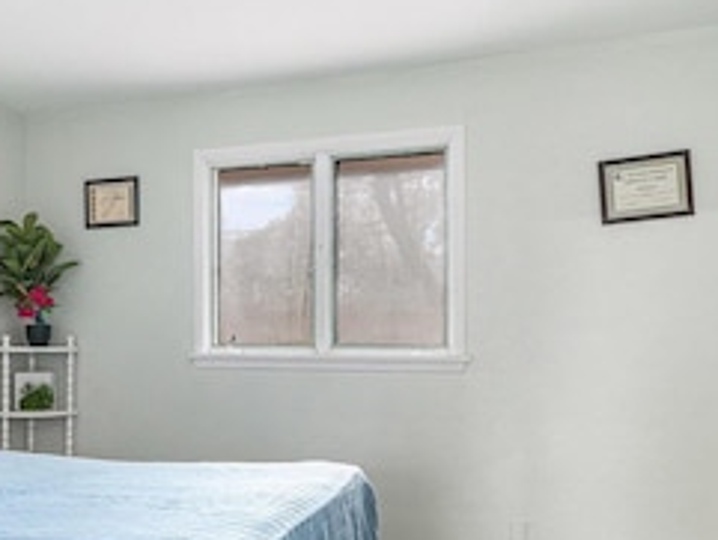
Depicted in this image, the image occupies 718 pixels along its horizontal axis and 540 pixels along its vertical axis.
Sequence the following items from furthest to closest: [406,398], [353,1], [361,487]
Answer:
1. [406,398]
2. [353,1]
3. [361,487]

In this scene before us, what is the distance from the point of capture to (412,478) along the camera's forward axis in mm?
4038

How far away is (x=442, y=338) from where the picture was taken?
419cm

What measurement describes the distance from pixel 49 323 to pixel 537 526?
2860 mm

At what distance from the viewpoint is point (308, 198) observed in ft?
14.5

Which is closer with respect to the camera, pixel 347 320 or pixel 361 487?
pixel 361 487

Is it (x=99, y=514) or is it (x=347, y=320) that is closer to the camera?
(x=99, y=514)

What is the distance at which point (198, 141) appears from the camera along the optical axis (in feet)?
14.6

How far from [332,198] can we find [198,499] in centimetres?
237

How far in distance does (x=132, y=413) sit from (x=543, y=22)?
110 inches

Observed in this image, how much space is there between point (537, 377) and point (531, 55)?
1.50 metres

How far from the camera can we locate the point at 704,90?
3.99 metres

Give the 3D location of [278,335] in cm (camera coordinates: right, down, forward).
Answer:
(-46, 37, 436)

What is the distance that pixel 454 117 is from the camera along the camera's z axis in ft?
13.8

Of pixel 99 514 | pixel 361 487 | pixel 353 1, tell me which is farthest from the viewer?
pixel 353 1

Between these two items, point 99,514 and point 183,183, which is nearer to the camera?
point 99,514

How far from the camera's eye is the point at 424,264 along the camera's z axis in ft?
14.0

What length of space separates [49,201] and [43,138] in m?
0.37

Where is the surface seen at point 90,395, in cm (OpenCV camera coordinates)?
(-157, 72, 442)

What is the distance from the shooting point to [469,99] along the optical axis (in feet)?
13.8

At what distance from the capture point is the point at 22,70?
3.95m

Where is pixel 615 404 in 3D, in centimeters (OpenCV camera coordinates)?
(112, 63, 391)

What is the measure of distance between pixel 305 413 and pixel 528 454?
1.10 metres
